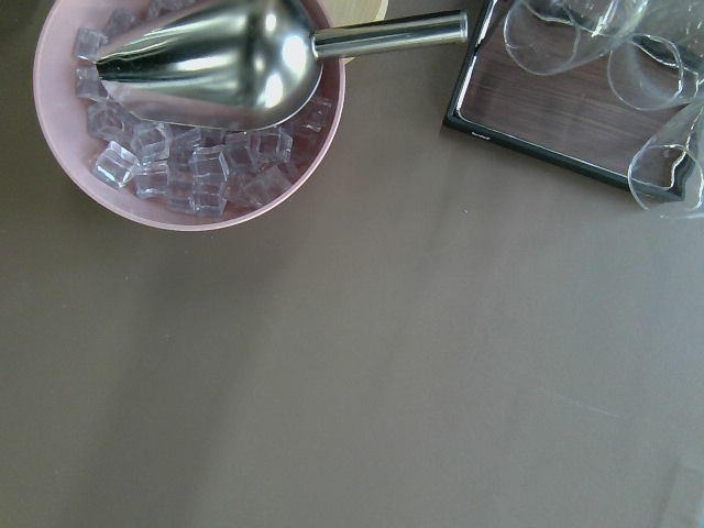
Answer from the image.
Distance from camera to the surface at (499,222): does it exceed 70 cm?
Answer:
Nope.
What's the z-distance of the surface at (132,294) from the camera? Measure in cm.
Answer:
Depth: 41.0 cm.
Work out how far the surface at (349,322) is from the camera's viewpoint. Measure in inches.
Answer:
Approximately 16.4 in.
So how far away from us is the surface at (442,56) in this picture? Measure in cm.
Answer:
Maybe 42.9 cm.
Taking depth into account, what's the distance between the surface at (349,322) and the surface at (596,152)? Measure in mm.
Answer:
Somewhere around 253 mm.
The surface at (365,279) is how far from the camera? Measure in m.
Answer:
0.419 m.
